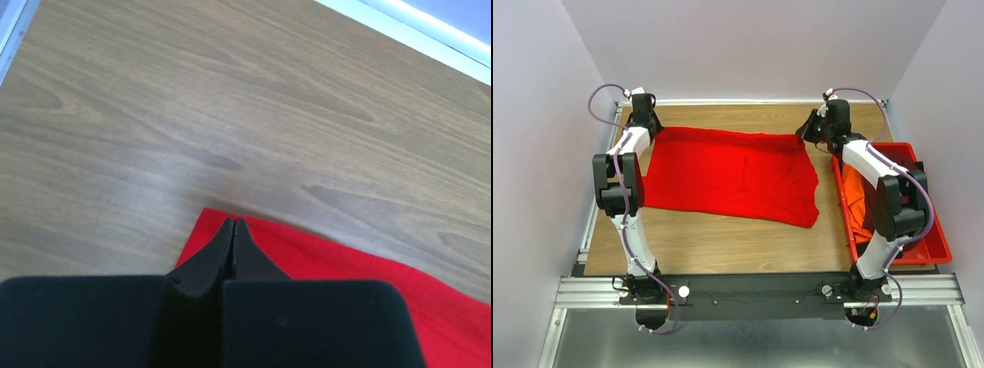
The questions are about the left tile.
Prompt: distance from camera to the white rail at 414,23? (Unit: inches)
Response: 9.9 inches, roughly.

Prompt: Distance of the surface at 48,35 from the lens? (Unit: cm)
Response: Somewhere near 21.2 centimeters.

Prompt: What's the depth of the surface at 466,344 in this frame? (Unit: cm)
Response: That's 23.4 centimeters.

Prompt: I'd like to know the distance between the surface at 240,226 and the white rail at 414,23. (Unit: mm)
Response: Close to 245 millimeters.

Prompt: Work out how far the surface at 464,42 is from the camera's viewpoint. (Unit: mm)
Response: I'd estimate 257 millimeters.

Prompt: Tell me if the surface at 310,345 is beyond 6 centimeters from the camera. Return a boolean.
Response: False

